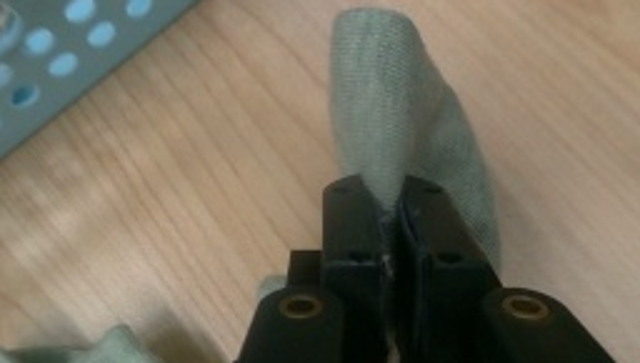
Prompt: What is the distance between the camera and the spot at 301,83? Tell me briefly.
Response: It's about 191 millimeters away.

Prompt: Which of the spot at 368,356 and the spot at 533,256 is the camera farther from? Tell me briefly.
Response: The farther one is the spot at 533,256.

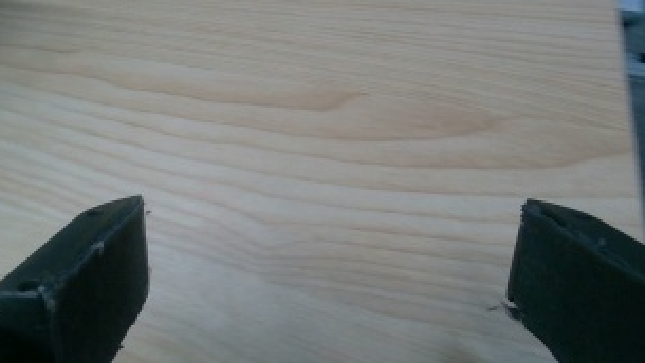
Prompt: What is the distance between the camera and the spot at 426,106? Tell me briefly.
Response: It's about 175 millimeters away.

Prompt: Which of the spot at 343,222 and the spot at 43,321 is the camera farther from? Tell me briefly.
Response: The farther one is the spot at 343,222.

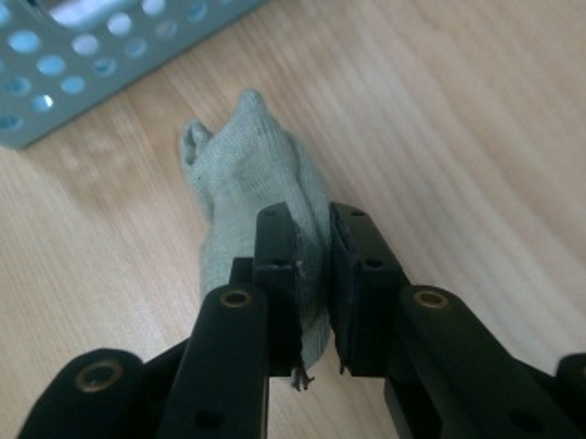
Prompt: What is the distance between the camera and the spot at 11,280? Tell me briefly.
Response: It's about 165 millimeters away.

